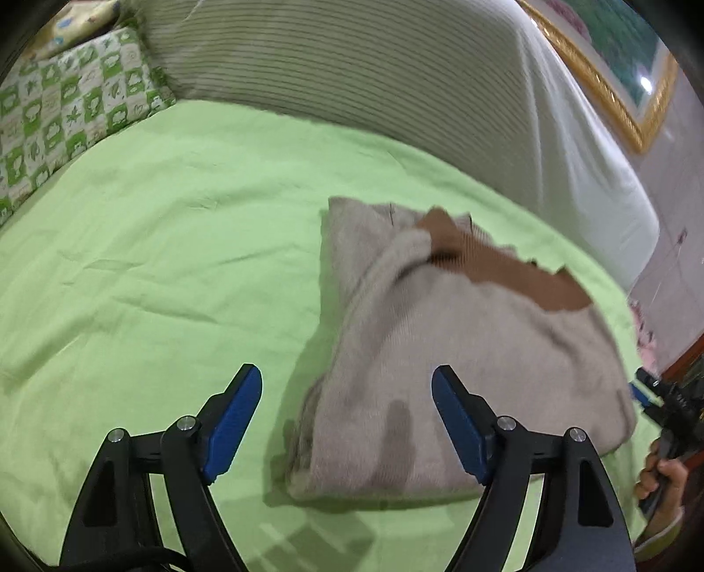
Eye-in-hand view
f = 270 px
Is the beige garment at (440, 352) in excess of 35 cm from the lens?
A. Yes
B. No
B
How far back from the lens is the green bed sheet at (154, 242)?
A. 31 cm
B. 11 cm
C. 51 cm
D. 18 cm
D
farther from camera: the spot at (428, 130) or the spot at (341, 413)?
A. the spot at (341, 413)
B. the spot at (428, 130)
B
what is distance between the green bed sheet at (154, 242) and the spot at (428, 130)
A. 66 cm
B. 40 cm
B
